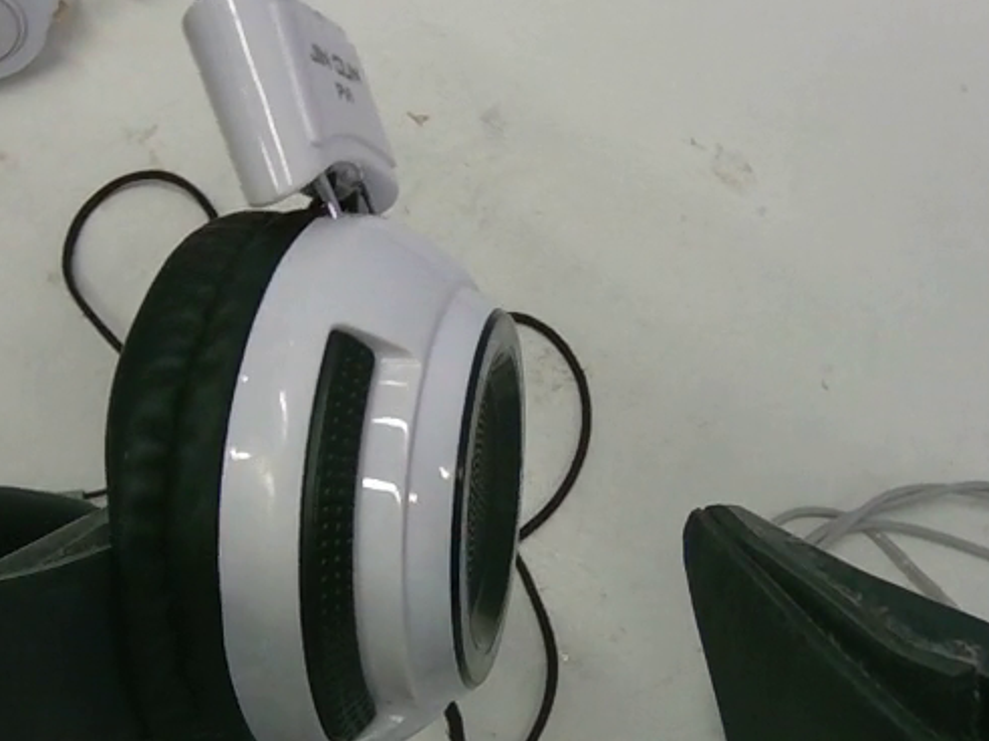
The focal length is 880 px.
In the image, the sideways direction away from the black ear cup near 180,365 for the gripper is right.
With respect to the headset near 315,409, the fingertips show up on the right side of the frame.
